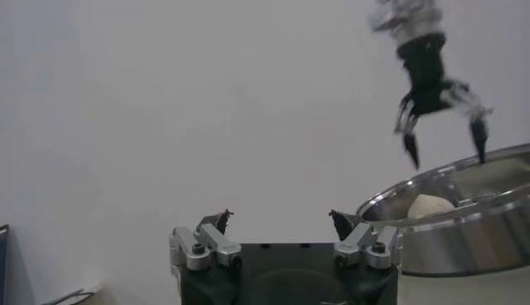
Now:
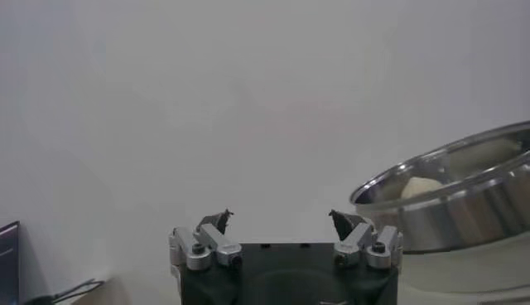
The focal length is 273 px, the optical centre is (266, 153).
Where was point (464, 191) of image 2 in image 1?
[480, 214]
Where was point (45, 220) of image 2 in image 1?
[37, 225]
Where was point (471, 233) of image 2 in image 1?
[486, 259]
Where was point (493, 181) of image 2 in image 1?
[510, 205]
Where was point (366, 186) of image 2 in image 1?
[372, 201]
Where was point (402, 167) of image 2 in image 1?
[410, 182]
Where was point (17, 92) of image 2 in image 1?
[17, 93]
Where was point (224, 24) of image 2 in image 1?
[229, 32]
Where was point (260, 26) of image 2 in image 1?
[266, 35]
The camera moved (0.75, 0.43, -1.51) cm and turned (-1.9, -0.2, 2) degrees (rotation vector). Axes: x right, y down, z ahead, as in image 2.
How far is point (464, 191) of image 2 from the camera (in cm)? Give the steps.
Match in image 1: (480, 214)
Lens distortion: small
Corrected for the turn = (480, 214) rotated by (1.9, 0.2, -2) degrees = (482, 197)
Parallax in x = 482 - 464 = 18 px
Pixels from centre = 482 - 266 = 216 px
Depth = (focal length × move right - pixels from centre × move ahead) / parallax = (273 × 0.75 - 216 × (-1.51)) / 18 = (204.75 - (-326.16)) / 18 = 530.91 / 18 = 29.5 cm
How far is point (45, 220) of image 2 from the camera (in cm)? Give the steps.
Match in image 1: (37, 225)
Lens distortion: small
Corrected for the turn = (37, 225) rotated by (1.9, 0.2, -2) degrees = (43, 223)
Parallax in y = 223 - 220 = 3 px, too small to triangulate
Estimated depth ≈ 71.4 cm
